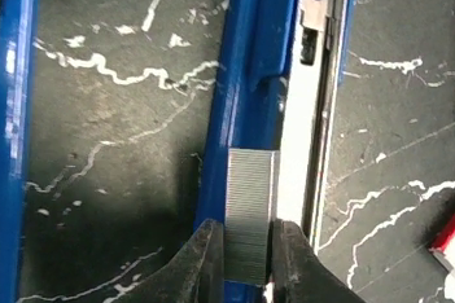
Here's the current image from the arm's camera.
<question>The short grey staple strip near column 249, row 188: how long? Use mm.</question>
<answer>36 mm</answer>
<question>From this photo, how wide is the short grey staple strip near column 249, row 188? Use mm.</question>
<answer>12 mm</answer>
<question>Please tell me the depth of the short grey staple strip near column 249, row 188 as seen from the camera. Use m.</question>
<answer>0.148 m</answer>
